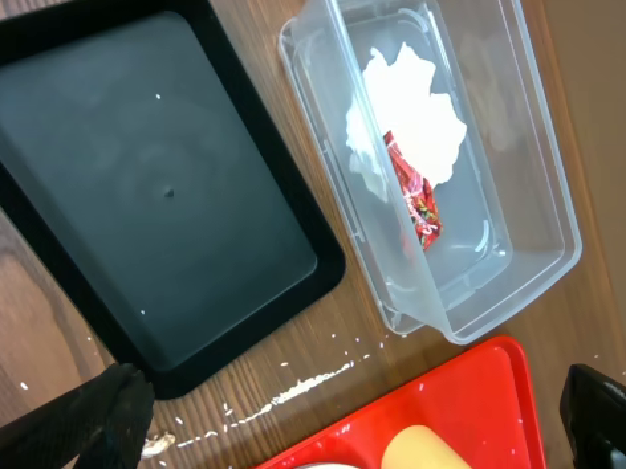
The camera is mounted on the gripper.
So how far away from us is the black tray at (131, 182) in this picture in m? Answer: 0.346 m
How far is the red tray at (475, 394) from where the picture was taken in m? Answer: 0.481 m
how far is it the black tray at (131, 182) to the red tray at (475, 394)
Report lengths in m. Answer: 0.420 m
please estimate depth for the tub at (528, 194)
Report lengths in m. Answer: 0.431 m
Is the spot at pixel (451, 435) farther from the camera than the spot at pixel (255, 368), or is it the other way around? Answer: The spot at pixel (451, 435)
